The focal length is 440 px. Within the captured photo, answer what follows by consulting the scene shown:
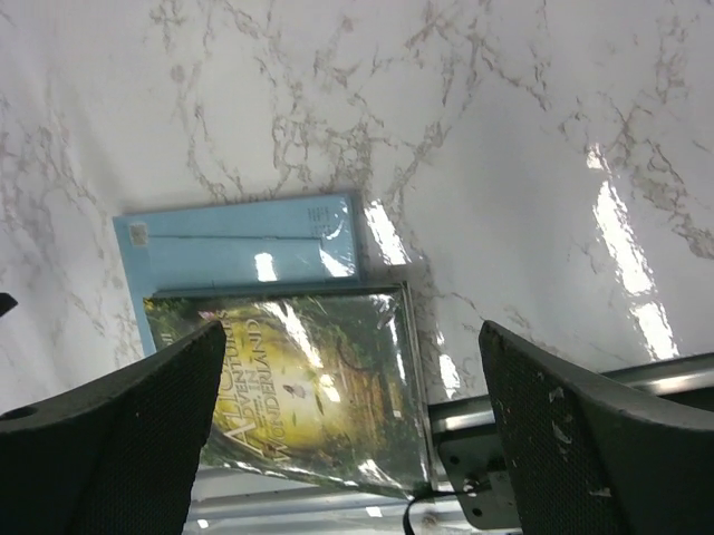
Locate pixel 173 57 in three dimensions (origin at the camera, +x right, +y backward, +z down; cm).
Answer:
(-12.9, -30.8, -15.1)

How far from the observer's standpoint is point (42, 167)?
1.292 feet

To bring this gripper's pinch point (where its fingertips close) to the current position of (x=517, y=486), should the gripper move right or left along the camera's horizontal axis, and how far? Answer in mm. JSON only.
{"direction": "right", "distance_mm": 45}

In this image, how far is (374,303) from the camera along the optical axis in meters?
0.258

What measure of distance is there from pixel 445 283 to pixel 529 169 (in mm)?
81

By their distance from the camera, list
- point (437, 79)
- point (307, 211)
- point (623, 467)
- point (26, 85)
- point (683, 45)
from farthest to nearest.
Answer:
point (26, 85) > point (307, 211) > point (437, 79) > point (683, 45) > point (623, 467)

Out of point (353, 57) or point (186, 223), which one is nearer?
point (353, 57)

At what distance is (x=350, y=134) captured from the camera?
27.1 centimetres

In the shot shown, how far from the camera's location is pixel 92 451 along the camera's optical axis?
0.244ft

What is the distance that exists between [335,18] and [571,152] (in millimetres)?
156

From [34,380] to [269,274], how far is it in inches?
15.00

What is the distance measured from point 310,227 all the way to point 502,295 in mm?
126

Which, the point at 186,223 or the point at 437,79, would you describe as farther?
the point at 186,223

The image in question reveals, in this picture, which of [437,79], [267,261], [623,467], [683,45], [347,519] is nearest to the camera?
[623,467]

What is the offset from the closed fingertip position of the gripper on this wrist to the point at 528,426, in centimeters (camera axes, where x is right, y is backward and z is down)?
(4.4, 4.3, 1.8)

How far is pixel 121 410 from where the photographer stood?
0.273 feet

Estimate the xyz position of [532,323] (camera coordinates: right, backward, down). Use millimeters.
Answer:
(104, -255, 33)

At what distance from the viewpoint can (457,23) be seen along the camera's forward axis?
9.12 inches

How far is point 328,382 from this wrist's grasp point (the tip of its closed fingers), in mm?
151

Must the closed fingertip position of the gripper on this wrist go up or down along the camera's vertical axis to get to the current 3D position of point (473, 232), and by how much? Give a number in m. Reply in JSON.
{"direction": "up", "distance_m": 0.042}

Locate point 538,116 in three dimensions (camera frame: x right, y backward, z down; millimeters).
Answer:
(97, -228, -80)

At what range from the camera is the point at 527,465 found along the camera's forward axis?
10.7cm

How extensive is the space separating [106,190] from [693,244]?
414 millimetres

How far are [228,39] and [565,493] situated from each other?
1.012ft

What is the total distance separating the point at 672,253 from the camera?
8.63 inches

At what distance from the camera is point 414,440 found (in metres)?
0.275

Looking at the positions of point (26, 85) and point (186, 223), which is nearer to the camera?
point (186, 223)
